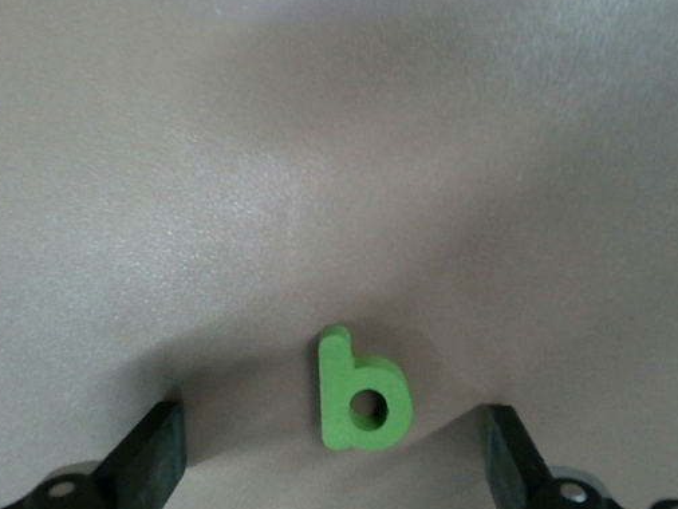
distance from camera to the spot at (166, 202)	0.13 metres
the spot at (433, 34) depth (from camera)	0.12 metres
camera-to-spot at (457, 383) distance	0.14 metres
